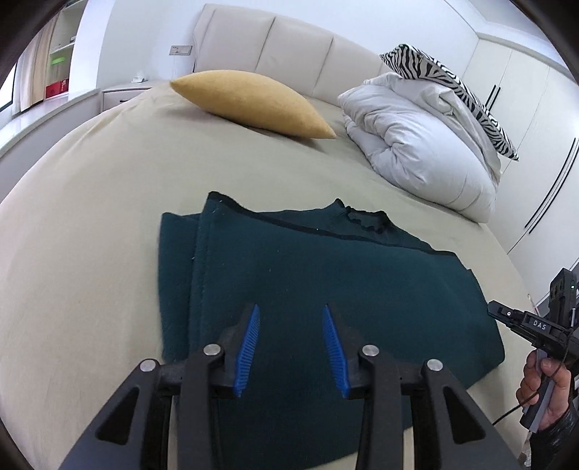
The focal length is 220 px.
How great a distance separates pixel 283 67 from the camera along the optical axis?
42.45 inches

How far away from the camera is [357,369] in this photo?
7.0 cm

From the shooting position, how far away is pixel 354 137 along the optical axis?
2.405 feet

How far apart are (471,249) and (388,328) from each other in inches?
18.65

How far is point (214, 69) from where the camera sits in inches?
39.89

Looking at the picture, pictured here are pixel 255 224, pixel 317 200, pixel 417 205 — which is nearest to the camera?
pixel 255 224

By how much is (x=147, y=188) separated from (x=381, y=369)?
0.273m

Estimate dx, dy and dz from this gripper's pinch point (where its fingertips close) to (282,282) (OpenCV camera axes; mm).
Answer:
(-7, -6, 59)

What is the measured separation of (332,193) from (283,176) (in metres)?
0.085

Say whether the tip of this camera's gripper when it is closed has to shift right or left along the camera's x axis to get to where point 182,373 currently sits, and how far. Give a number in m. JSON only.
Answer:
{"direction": "left", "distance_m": 0.039}

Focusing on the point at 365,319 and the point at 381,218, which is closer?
the point at 365,319

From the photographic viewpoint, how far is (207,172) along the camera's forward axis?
0.274m

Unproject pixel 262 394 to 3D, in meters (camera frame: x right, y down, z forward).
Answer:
(-0.018, 0.095, 0.121)

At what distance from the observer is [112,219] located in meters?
0.168

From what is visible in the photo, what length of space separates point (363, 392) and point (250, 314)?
2.51 inches

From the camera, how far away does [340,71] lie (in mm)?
1123

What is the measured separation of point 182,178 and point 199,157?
2.63 inches

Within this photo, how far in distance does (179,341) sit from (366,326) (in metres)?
0.155

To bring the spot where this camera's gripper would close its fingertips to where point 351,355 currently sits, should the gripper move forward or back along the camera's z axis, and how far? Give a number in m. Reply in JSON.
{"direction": "back", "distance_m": 0.054}

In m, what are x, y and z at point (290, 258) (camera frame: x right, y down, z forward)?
(0.000, 0.009, 0.211)

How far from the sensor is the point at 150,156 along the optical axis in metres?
0.259

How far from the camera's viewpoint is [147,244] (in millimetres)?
169

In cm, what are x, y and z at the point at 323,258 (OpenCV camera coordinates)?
(3.4, 1.0, 22.8)

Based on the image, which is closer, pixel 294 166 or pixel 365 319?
pixel 365 319

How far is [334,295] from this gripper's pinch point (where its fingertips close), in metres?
0.080

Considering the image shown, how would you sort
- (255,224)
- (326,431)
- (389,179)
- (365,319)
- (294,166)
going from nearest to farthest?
(326,431)
(365,319)
(255,224)
(294,166)
(389,179)

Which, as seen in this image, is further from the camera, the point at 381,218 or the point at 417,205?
the point at 417,205
